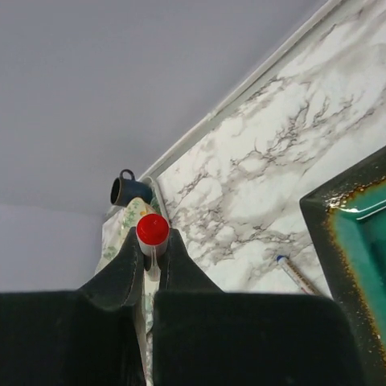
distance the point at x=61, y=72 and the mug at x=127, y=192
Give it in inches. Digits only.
11.3
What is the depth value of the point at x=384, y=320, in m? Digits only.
0.271
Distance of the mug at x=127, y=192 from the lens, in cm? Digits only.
67.6
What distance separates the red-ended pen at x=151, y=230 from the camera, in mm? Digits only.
115
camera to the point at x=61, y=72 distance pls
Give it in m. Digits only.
0.460
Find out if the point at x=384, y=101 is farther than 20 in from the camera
no
